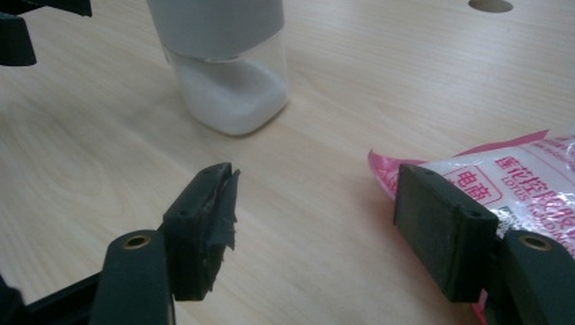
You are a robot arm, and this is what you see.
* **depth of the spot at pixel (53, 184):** 214 mm
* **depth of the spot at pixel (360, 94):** 261 mm
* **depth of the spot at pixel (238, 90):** 208 mm
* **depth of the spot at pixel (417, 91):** 259 mm
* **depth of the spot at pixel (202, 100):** 218 mm
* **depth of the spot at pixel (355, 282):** 152 mm
